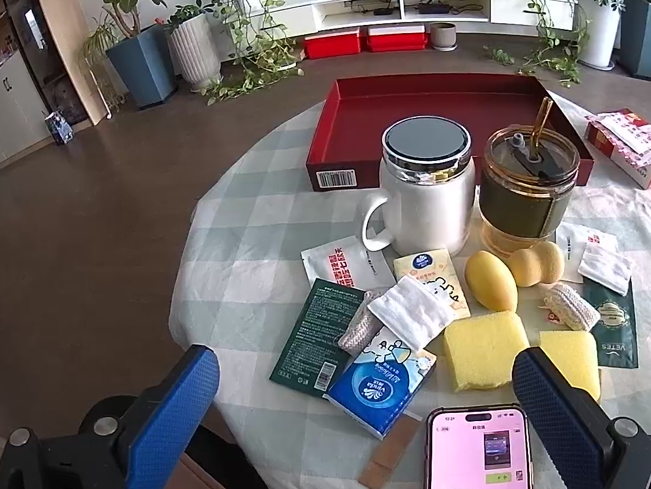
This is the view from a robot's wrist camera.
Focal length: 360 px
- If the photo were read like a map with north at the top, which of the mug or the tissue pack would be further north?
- The mug
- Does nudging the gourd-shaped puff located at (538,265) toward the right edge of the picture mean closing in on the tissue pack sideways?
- No
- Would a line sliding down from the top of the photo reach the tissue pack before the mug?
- No
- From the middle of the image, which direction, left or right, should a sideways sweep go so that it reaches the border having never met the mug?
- Left
